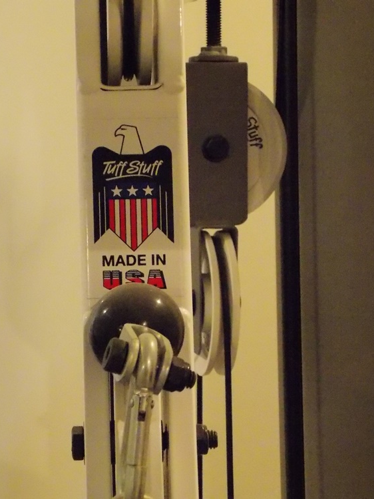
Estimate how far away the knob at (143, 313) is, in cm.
58.2
